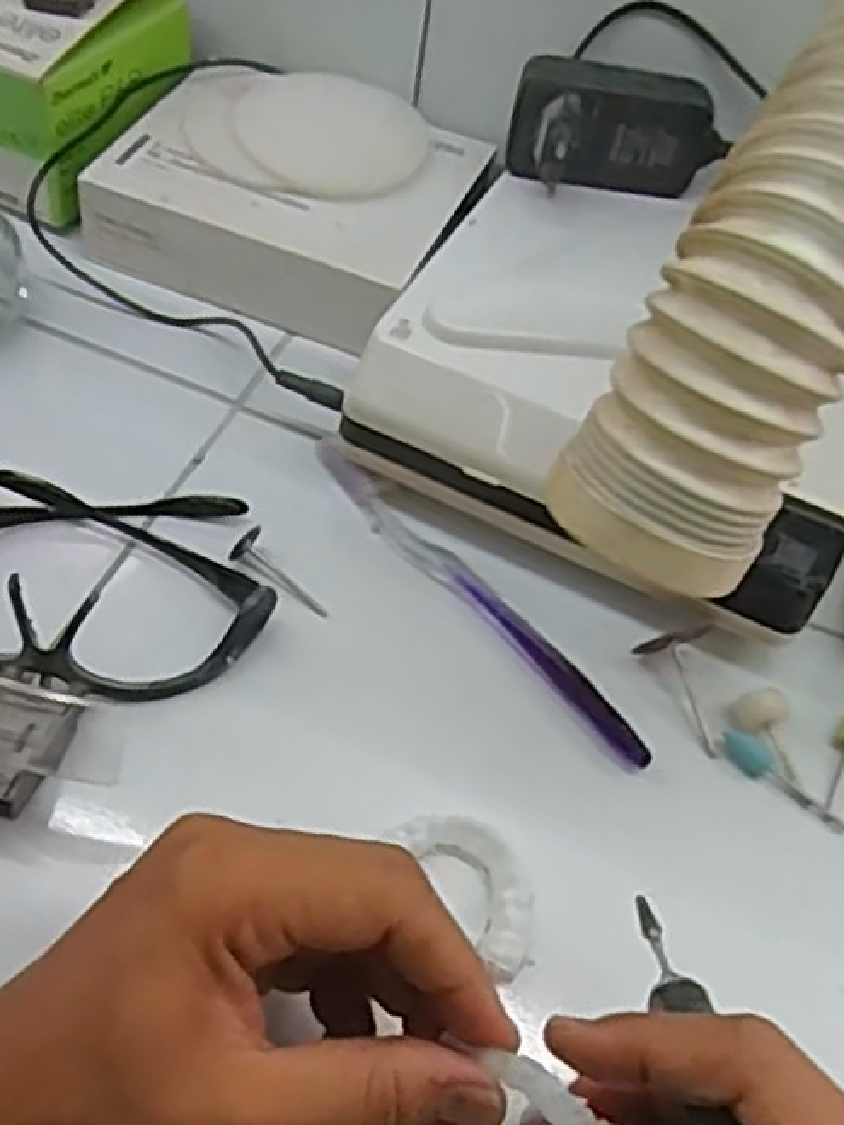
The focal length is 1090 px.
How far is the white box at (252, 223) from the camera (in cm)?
53.4
